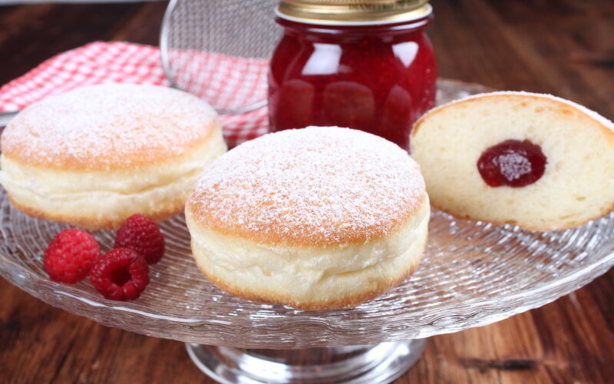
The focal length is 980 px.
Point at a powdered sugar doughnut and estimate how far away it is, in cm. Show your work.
Pixel: (310, 219)
Endpoints: (188, 226), (427, 210)
Span in pixels = sqrt((427 - 188)**2 + (226 - 210)**2) = 240 px
Real span ~ 8.4 cm
Depth = focal length * real span / span in pixels = 980 * 8.4 / 240 = 34.3 cm
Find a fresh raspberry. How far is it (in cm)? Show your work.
Pixel: (120, 274)
Endpoints: (90, 278), (148, 272)
Span in pixels = sqrt((148 - 90)**2 + (278 - 272)**2) = 58 px
Real span ~ 2.1 cm
Depth = focal length * real span / span in pixels = 980 * 2.1 / 58 = 35.5 cm
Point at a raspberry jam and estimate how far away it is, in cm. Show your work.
Pixel: (353, 77)
Endpoints: (269, 79), (436, 74)
Span in pixels = sqrt((436 - 269)**2 + (79 - 74)**2) = 167 px
Real span ~ 7.4 cm
Depth = focal length * real span / span in pixels = 980 * 7.4 / 167 = 43.4 cm
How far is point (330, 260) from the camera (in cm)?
33.3
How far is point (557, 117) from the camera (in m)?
0.389
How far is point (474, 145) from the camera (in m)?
0.409
